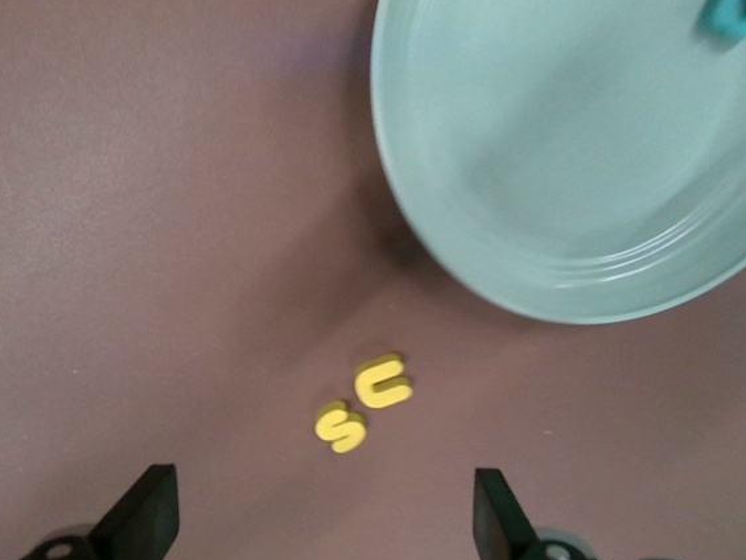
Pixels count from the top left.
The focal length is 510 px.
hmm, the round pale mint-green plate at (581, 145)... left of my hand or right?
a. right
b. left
a. right
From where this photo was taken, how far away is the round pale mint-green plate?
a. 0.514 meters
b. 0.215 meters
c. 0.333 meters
b. 0.215 meters
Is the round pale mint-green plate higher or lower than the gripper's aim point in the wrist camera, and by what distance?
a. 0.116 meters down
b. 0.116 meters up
b. 0.116 meters up
